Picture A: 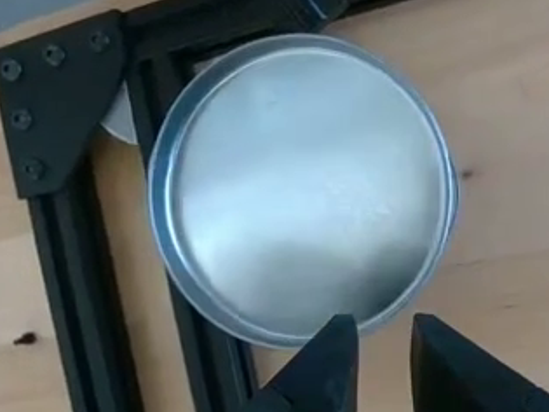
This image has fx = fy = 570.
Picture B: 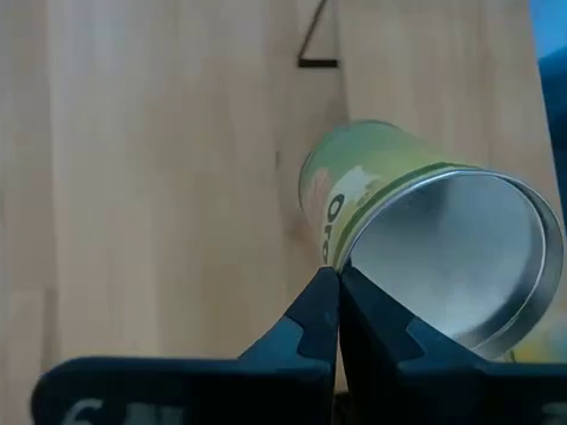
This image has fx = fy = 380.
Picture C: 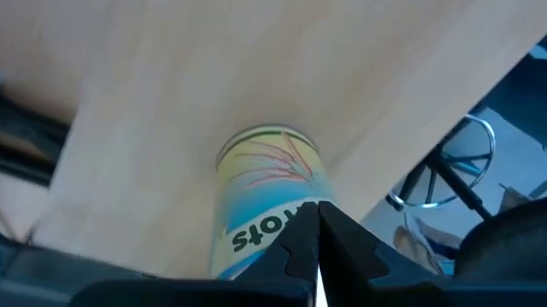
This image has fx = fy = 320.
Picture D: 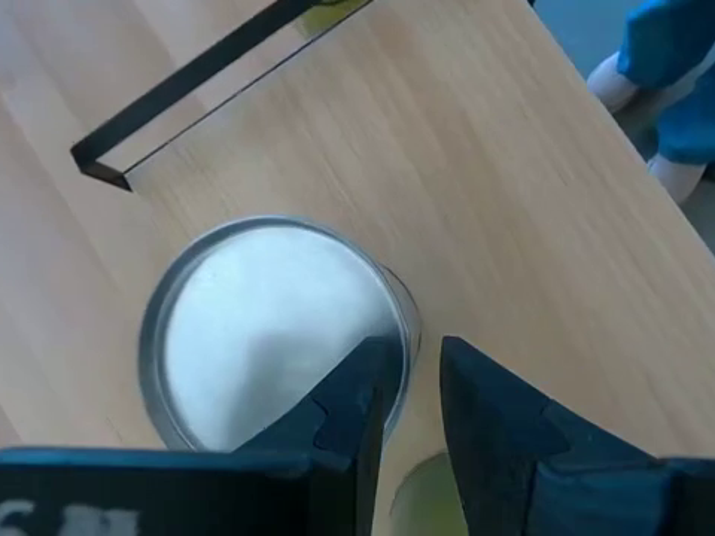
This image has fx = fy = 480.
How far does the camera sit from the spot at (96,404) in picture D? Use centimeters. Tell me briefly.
It's 39 centimetres away.

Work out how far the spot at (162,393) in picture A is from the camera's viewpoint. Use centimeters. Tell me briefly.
I'd say 24 centimetres.

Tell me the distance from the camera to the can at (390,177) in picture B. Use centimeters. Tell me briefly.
Looks like 11 centimetres.

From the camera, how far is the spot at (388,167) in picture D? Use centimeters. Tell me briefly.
The depth is 21 centimetres.

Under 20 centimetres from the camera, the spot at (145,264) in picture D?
nope

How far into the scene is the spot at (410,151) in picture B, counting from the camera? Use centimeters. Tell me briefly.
Looks like 12 centimetres.

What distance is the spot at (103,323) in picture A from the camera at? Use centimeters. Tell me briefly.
Roughly 24 centimetres from the viewpoint.

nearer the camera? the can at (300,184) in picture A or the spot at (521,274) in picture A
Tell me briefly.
Closer: the can at (300,184) in picture A

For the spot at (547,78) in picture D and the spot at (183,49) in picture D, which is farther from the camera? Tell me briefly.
It's the spot at (183,49) in picture D.

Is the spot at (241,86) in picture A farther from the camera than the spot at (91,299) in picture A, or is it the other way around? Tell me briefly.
I think the spot at (91,299) in picture A.

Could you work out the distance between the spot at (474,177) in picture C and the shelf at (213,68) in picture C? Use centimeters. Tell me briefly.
Approximately 148 centimetres.

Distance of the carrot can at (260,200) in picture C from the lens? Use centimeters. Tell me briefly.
Its depth is about 14 centimetres.

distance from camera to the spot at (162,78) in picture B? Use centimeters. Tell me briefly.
Looks like 44 centimetres.

